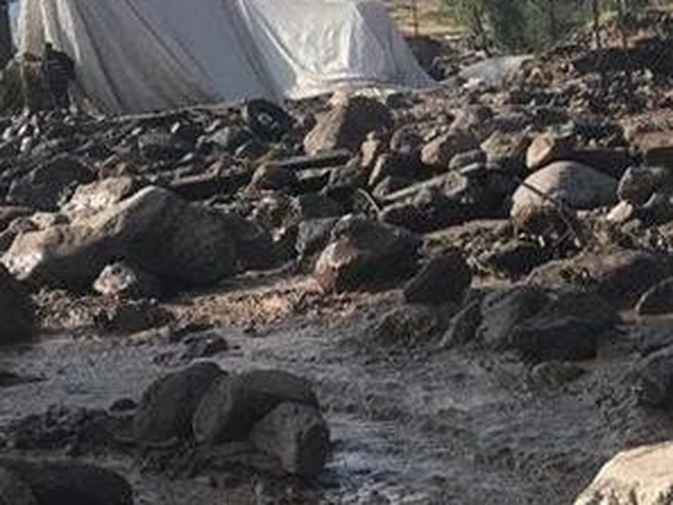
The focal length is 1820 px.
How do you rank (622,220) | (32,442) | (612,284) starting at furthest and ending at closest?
(622,220) → (612,284) → (32,442)

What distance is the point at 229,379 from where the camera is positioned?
319 inches

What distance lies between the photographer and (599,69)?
29.3 m

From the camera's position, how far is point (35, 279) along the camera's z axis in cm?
1349

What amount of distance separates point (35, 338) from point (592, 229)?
12.6 feet

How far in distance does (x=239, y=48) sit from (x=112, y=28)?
2944 mm

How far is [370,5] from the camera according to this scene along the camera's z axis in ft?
116

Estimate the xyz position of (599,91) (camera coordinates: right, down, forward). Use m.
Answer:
(3.87, -2.37, 26.74)

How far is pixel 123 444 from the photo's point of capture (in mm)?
8386

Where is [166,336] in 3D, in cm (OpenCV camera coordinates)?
(-108, 54, 1166)

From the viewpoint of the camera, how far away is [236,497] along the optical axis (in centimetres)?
729

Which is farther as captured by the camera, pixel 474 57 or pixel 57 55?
pixel 474 57

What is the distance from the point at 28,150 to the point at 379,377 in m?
14.5

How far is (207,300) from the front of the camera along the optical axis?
12876mm

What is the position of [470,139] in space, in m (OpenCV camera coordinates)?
(1.19, -1.01, 16.25)

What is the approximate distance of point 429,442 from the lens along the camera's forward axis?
8162 mm

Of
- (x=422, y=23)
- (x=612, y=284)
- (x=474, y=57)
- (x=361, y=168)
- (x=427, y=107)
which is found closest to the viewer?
(x=612, y=284)

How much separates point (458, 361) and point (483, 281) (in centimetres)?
212

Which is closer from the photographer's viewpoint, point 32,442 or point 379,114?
point 32,442

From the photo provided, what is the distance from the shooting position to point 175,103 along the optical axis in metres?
30.8

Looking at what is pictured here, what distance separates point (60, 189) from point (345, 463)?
38.6 ft

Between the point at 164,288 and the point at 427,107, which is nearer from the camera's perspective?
the point at 164,288

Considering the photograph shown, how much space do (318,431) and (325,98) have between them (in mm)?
25081
